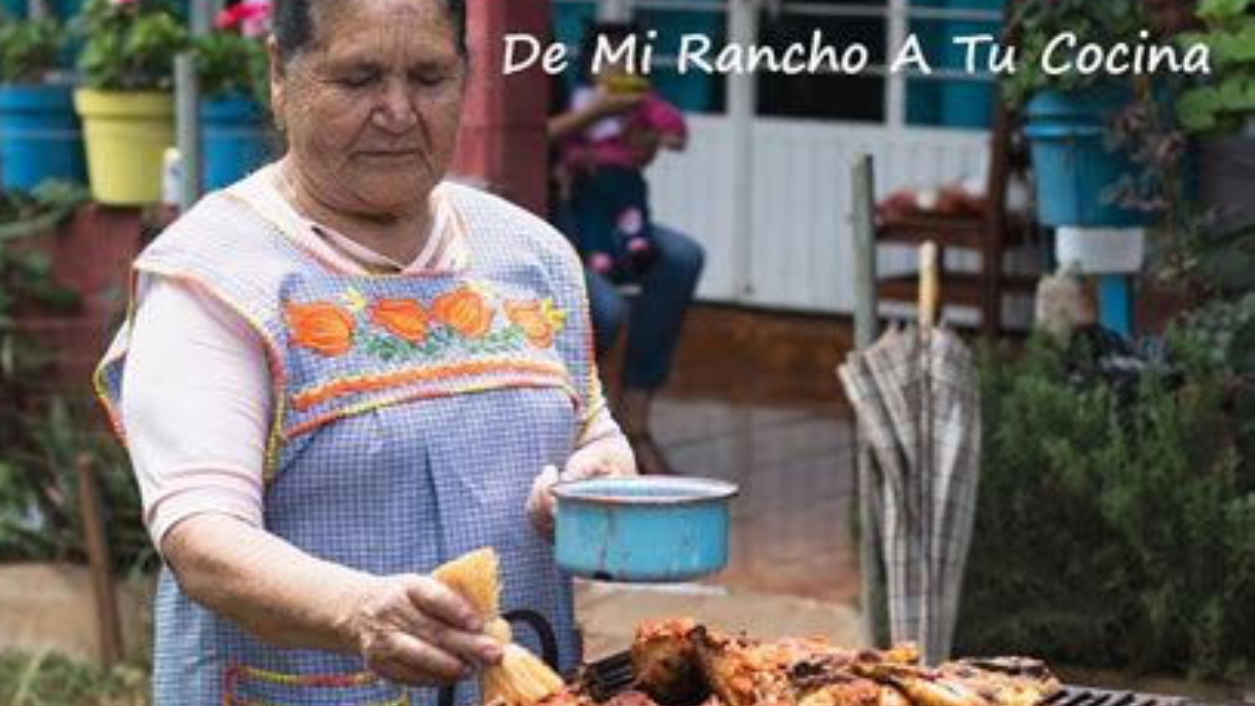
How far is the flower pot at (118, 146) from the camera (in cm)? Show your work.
Edges: (123, 91), (123, 206)
Actual size ≈ 32.3 cm
Apparent size = 206 - 91 = 115 px
Focal length ≈ 3230 px
Distance = focal length × actual size / apparent size = 3230 × 32.3 / 115 = 907.2 cm
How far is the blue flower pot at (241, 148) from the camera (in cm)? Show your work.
Edges: (231, 94), (230, 184)
Actual size ≈ 24.7 cm
Apparent size = √((231 - 230)² + (184 - 94)²) = 90 px
Distance = focal length × actual size / apparent size = 3230 × 24.7 / 90 = 886.5 cm
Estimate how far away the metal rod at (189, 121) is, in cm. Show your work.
Edges: (185, 52), (190, 206)
Actual size ≈ 36.5 cm
Apparent size = √((190 - 185)² + (206 - 52)²) = 154 px
Distance = focal length × actual size / apparent size = 3230 × 36.5 / 154 = 765.6 cm
